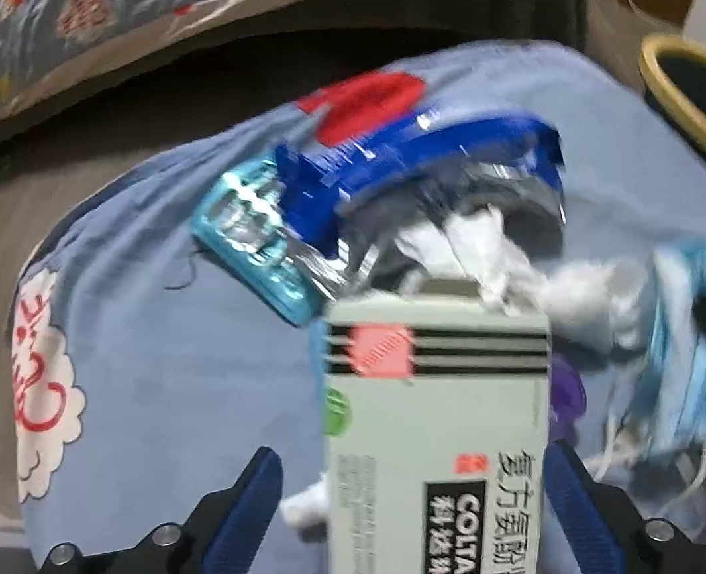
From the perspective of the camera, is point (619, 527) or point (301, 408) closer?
point (619, 527)

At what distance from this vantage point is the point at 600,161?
0.226 meters

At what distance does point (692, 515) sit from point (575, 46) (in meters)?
0.601

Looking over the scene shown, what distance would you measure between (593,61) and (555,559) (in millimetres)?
983

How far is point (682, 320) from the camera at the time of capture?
11.3 cm

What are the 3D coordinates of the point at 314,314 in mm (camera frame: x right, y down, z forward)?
(-19, 13, 198)

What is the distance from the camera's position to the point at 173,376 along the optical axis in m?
0.189

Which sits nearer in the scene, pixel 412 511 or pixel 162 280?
pixel 412 511

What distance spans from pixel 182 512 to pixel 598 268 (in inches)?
8.73

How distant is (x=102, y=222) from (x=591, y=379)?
0.301 m

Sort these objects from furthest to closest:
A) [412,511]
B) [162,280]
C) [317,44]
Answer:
1. [317,44]
2. [162,280]
3. [412,511]

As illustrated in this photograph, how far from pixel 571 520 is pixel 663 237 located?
0.645 feet

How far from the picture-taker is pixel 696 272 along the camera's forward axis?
119mm

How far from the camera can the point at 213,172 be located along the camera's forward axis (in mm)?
241

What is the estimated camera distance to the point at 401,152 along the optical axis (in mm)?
169

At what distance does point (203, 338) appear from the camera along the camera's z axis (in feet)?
0.651

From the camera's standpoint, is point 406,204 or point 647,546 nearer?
point 647,546

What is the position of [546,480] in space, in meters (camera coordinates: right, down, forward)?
(0.056, 0.056, 0.100)

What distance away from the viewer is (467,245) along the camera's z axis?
17.4cm

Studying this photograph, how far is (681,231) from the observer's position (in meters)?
0.192

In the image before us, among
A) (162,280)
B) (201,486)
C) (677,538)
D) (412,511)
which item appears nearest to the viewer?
(677,538)

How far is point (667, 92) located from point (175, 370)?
39.1 cm

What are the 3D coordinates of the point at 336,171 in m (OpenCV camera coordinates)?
(-0.008, -0.052, 0.178)
